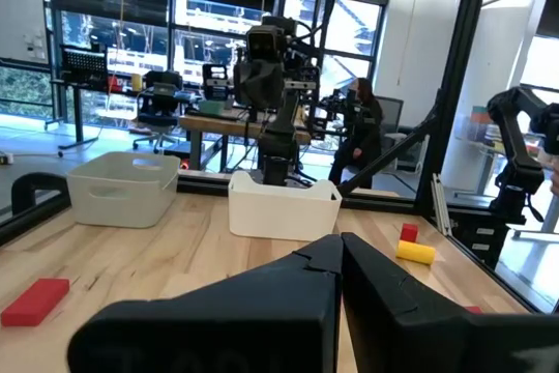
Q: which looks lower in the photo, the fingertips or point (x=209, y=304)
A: point (x=209, y=304)
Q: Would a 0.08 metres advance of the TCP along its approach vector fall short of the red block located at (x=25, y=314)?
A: yes
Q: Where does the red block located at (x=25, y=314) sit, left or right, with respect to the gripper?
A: left
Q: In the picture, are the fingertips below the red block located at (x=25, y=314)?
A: no
